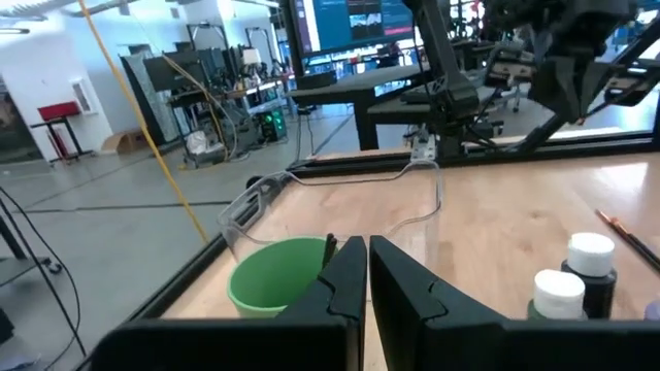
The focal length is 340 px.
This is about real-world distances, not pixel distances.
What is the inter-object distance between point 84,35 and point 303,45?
6.121 metres

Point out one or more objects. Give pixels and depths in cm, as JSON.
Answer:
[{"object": "green cup", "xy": [278, 273], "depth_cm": 27.6}]

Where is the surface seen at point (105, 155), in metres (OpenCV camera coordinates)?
(-4.169, -0.622, 6.074)

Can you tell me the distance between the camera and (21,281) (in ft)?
7.735

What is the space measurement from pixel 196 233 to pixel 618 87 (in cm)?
266.0

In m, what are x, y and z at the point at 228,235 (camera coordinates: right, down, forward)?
(-0.125, 0.056, 0.399)

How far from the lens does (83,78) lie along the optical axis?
5.470m

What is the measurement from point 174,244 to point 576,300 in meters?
2.670

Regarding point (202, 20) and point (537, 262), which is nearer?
point (537, 262)

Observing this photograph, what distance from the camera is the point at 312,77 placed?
1320 millimetres

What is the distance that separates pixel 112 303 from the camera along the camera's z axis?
192.4 cm

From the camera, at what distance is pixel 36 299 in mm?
2105

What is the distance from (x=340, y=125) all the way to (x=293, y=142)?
78.3cm

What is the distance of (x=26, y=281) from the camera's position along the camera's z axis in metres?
2.345

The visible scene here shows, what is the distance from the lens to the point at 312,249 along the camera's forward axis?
27.5 centimetres

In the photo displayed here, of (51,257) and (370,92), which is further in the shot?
(51,257)

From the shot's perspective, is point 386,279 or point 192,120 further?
point 192,120

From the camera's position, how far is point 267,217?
24.47 inches
